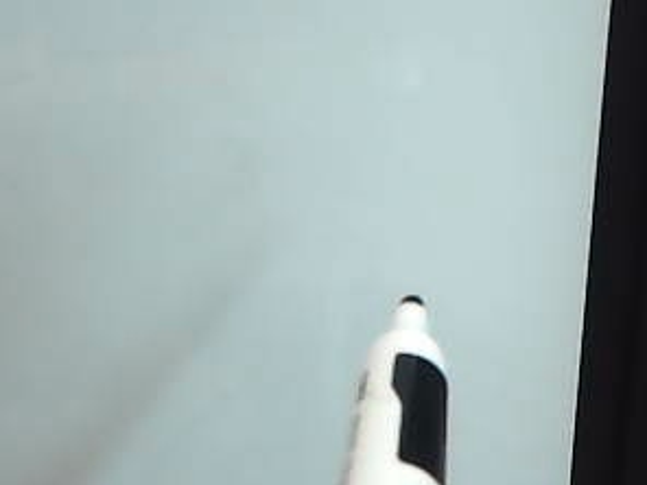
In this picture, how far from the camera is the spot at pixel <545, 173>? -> Relative to the camera, the spot at pixel <545, 173> sits at a depth of 11.8 in.
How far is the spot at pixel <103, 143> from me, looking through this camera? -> The spot at pixel <103, 143> sits 12.1 in from the camera.
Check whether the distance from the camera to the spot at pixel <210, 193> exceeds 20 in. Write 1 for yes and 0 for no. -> 0
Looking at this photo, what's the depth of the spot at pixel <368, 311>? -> The spot at pixel <368, 311> is at a depth of 12.9 in.
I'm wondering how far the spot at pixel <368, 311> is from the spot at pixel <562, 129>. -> The distance separating the spot at pixel <562, 129> and the spot at pixel <368, 311> is roughly 3.4 in.
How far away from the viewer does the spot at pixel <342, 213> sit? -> The camera sees the spot at pixel <342, 213> at a depth of 12.3 in.
